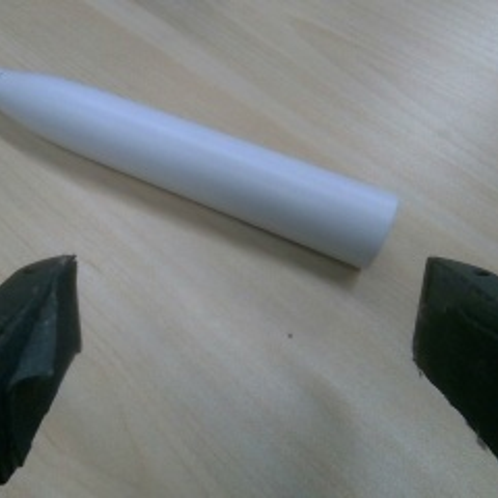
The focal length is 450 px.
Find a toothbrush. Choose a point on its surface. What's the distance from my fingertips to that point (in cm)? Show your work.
Where the fingertips would meet: pixel (240, 275), depth ≈ 11.2 cm
Toothbrush: pixel (295, 200), depth ≈ 14.1 cm
Forward = object depth - fingertip depth = 14.1 - 11.2 = 2.9 cm
Right of the fingertips ≈ 2.0 cm
Down from the fingertips ≈ -2.2 cm
Straight-line distance = √(forward² + right² + down²) = √(2.9² + 2.0² + (-2.2)²) = 4.2 cm
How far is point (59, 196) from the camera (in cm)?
16.5
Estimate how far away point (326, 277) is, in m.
0.153
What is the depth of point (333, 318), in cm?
14.6
